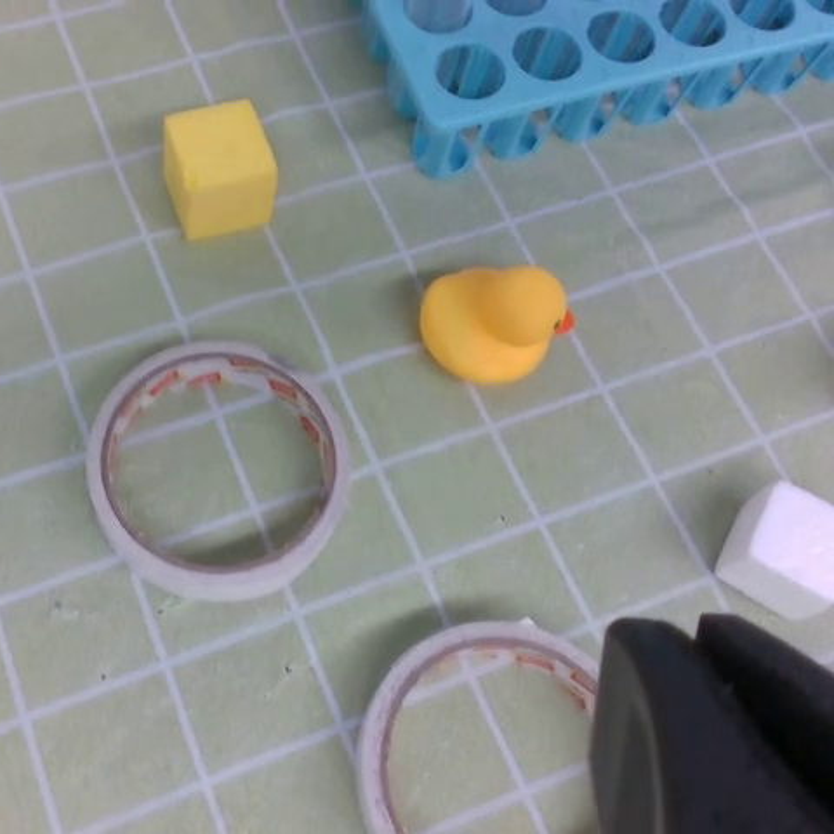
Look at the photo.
If the tape roll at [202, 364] were spun around to face directly away from the yellow duck, which side of the picture would it be facing, right or left?
Answer: left
Would a leftward swipe starting at the tape roll, as seen by the camera, head toward the yellow duck?
Answer: no
